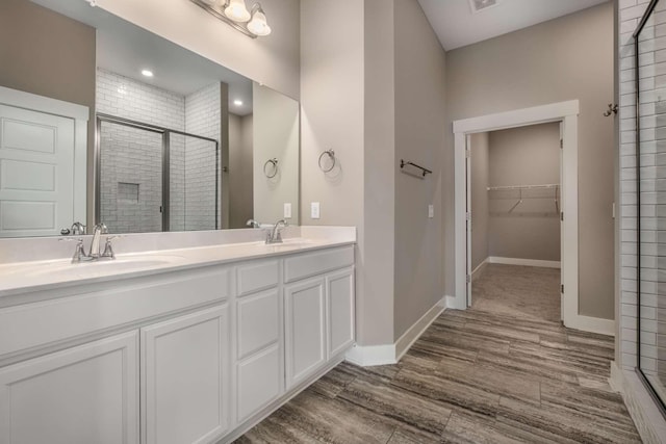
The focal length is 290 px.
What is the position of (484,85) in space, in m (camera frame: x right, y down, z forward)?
(1.65, -1.49, 3.16)

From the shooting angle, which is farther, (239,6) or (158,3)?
(239,6)

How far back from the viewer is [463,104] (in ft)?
10.8

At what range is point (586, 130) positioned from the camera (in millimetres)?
2656

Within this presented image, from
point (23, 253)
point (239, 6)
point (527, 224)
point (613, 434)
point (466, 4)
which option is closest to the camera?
point (23, 253)

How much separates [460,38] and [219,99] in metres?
2.75

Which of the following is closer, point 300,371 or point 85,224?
point 85,224

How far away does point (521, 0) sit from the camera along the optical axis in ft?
8.42

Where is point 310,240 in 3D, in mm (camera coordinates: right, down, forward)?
(-174, 145, 2250)

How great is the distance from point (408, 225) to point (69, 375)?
2.11m

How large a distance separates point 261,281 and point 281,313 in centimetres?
24

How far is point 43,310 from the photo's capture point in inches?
31.8

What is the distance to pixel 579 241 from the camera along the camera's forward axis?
106 inches

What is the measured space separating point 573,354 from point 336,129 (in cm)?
250

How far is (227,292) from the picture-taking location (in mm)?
1279

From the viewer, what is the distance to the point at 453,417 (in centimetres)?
154

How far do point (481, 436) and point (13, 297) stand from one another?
6.18ft

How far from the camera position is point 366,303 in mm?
2096

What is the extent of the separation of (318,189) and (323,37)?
1199 mm

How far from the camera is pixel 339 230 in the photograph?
2.17 metres

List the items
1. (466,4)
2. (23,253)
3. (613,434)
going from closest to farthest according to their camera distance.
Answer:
(23,253)
(613,434)
(466,4)

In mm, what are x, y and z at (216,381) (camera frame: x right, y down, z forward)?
(-491, 674, 1227)

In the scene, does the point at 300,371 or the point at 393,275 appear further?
the point at 393,275
